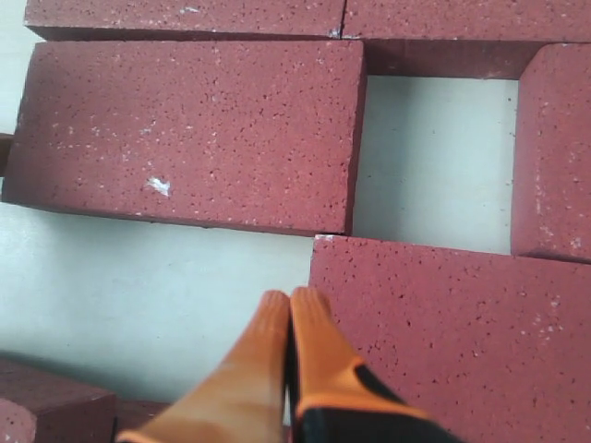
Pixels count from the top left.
Q1. What's the span of the brick at pixel (x=226, y=134) along its longest direction?
A1. around 23.7 cm

Q2. Am I right that the brick at pixel (x=226, y=134) is wider than 5 cm?
A2. yes

